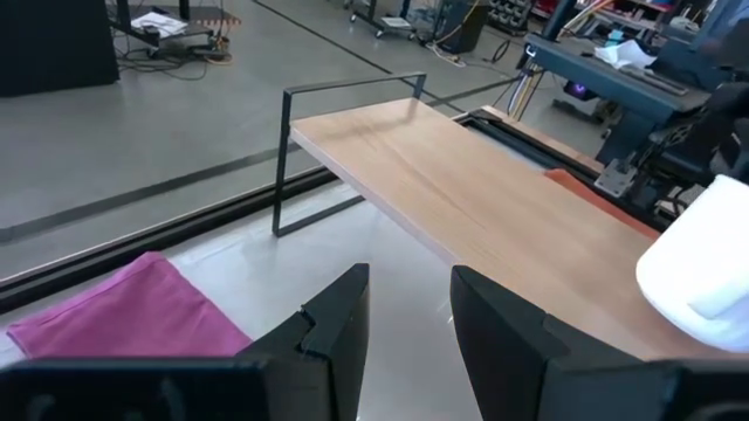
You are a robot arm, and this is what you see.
> How do I reposition the tool tip sideways and up or down so it's aimed at the pink cloth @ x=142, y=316 (inches)? Format: JSON Use signs: + is right and up.
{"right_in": -8.5, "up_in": -5.5}
> How far in the gripper's pointing direction does the pink cloth lie beyond the fingertips (inches)? Format: JSON
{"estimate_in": 7.0}
